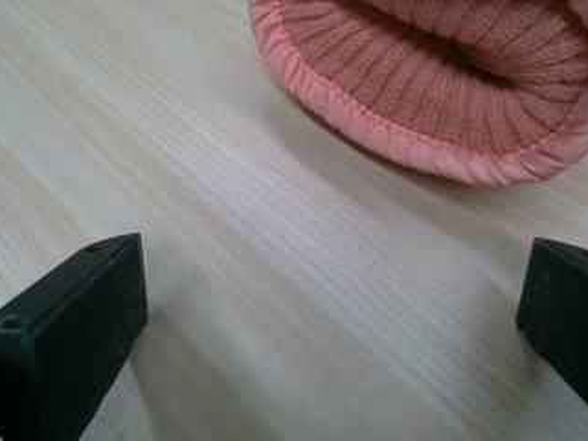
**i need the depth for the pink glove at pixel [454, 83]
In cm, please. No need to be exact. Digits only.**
10

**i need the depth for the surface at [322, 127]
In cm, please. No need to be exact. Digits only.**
13

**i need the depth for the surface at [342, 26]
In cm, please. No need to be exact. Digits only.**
10

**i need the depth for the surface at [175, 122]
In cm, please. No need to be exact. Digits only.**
13

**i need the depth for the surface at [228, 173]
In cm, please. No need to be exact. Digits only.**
12

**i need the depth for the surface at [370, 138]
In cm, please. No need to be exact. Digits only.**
11

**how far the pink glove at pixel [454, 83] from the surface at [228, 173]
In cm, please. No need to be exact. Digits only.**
7

